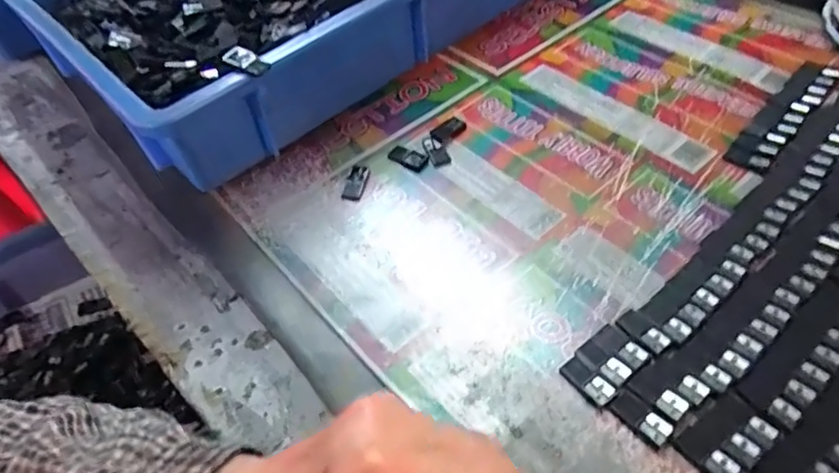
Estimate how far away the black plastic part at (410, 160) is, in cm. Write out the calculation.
Opposite edges: (390, 151), (426, 165)
Actual size ≈ 2.7 cm
Size in pixels = √((426 - 390)² + (165 - 151)²) = 39 px
Focal length ≈ 560 px
Distance = focal length × actual size / size in pixels = 560 × 2.7 / 39 = 38.8 cm
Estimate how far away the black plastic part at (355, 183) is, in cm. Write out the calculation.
Opposite edges: (362, 165), (350, 200)
Actual size ≈ 2.6 cm
Size in pixels = √((362 - 350)² + (200 - 165)²) = 37 px
Distance = focal length × actual size / size in pixels = 560 × 2.6 / 37 = 39.4 cm
